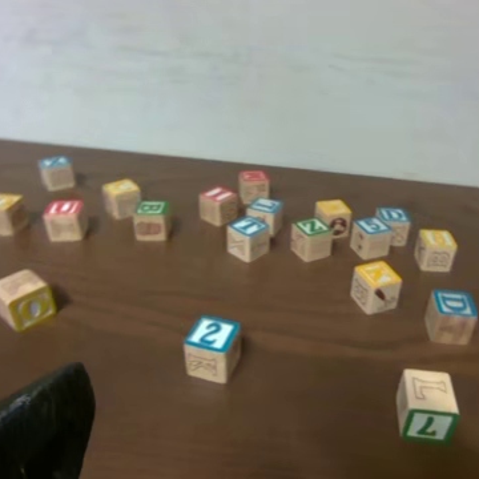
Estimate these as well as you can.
To be in line with the pale block at (246, 230), the fingertips should slide 2.2 inches left.
Lining my fingers up with the cube at (377, 281) takes a sideways move of 2.3 inches right.
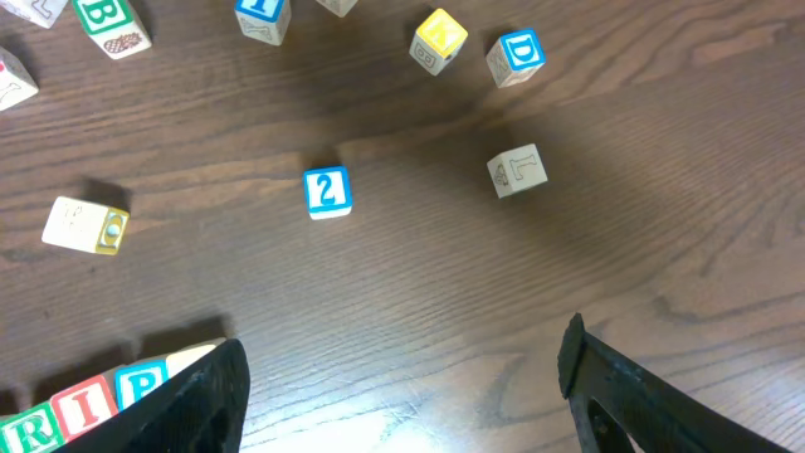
To be in line with the yellow block at (440, 30), the fingertips should slide 1.2 inches right.
Lining my fingers up with the pale block at (110, 19) takes a sideways move of 7.6 inches left.
